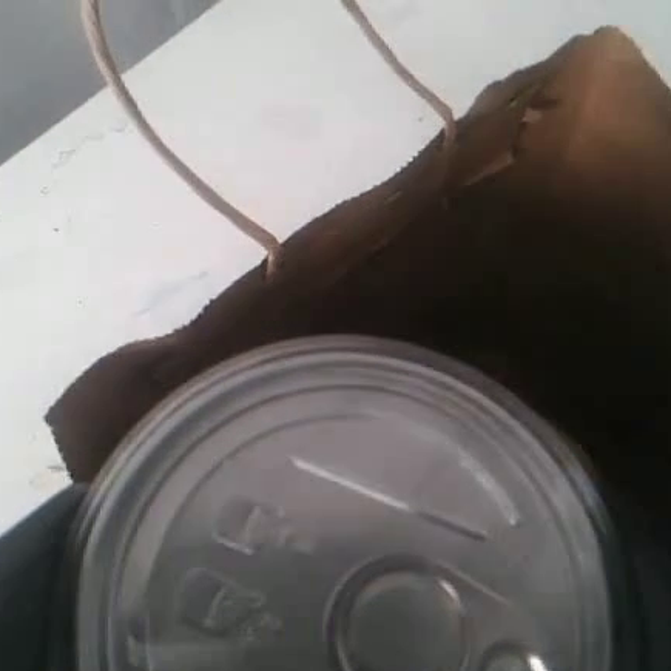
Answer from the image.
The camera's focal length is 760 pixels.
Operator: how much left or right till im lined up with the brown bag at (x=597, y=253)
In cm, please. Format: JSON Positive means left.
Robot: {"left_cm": -11.0}
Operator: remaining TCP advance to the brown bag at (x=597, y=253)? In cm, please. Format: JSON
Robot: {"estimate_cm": 21.4}
